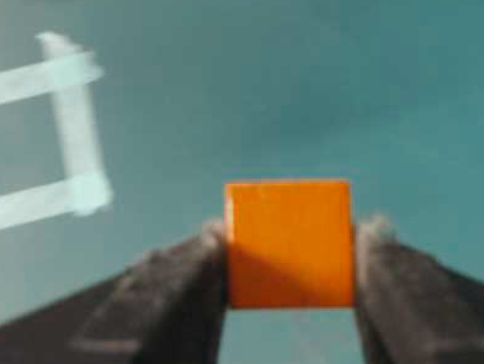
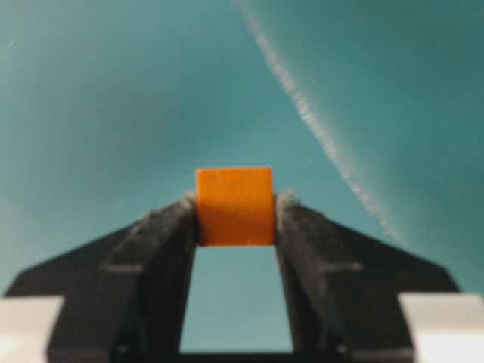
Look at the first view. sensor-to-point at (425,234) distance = 29 cm
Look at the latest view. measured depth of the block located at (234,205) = 15 cm
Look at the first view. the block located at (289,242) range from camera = 15 cm
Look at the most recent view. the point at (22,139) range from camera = 32 cm
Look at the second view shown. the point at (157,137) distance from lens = 33 cm
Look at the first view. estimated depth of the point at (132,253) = 30 cm
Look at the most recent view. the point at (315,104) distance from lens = 33 cm
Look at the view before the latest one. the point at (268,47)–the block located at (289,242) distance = 16 cm
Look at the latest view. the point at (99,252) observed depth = 10 cm
